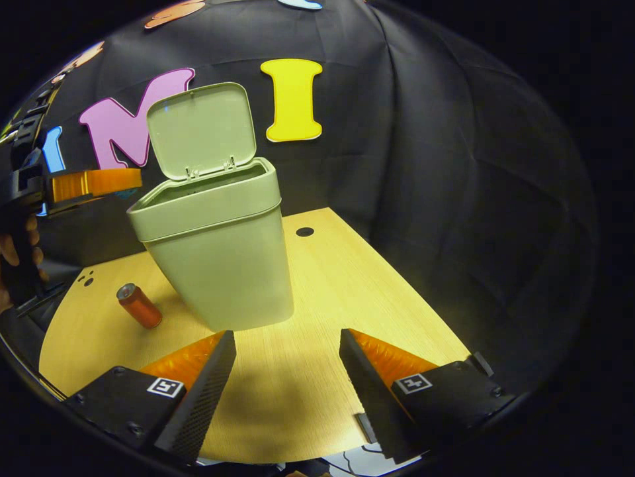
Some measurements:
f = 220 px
For this image, determine the depth of the desktop @ (363, 285). Use mm. I'd say 431mm.
Work out how far the point at (223, 150) is from the camera's viewpoint. Use mm. The depth is 326mm.
between the point at (176, 116) and the point at (135, 161) which is further from camera I think the point at (135, 161).
